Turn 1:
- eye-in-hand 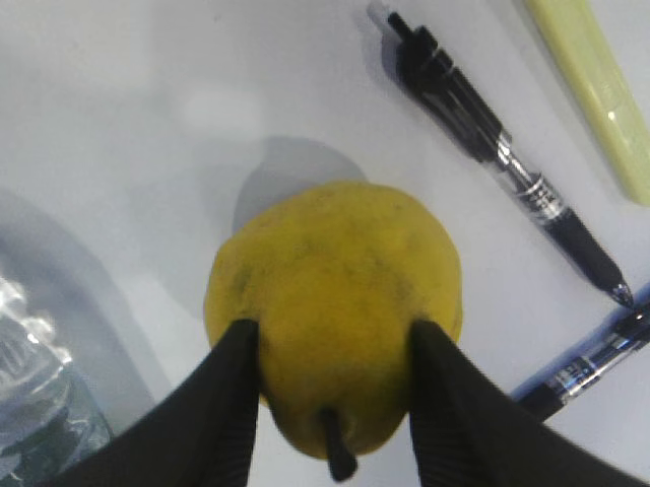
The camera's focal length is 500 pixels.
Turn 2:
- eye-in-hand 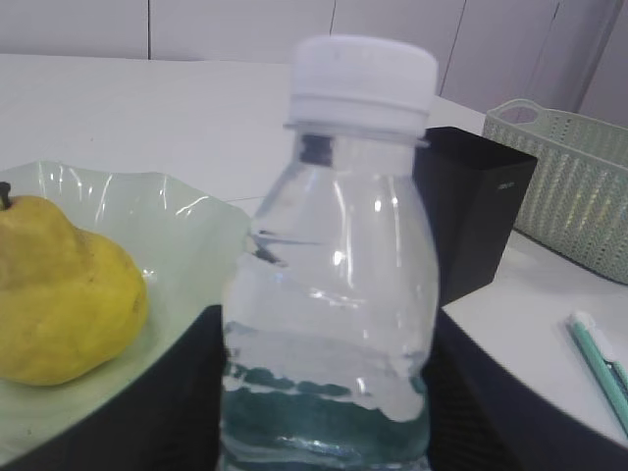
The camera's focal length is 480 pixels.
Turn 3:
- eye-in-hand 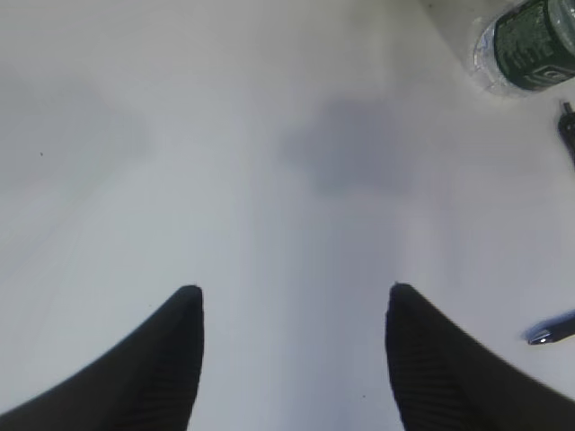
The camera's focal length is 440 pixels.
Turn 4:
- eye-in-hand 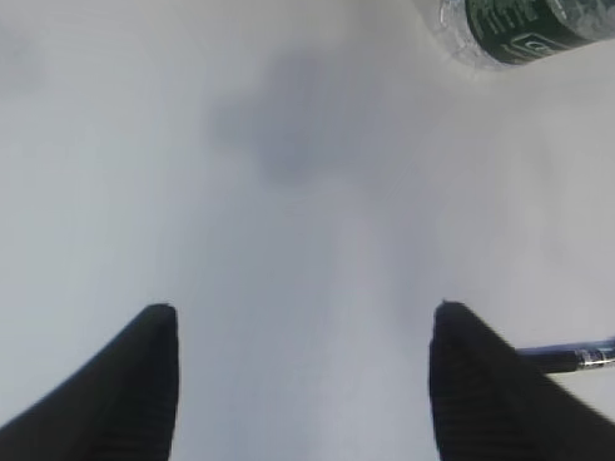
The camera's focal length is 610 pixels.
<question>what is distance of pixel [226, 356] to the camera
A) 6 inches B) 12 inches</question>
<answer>B)</answer>
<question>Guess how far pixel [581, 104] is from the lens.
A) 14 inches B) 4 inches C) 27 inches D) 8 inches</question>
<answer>A)</answer>
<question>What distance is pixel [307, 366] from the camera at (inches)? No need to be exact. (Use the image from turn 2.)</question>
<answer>4 inches.</answer>
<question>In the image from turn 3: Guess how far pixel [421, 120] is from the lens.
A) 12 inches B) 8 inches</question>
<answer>A)</answer>
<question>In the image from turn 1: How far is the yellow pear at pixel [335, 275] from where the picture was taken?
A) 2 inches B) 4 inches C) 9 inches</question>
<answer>B)</answer>
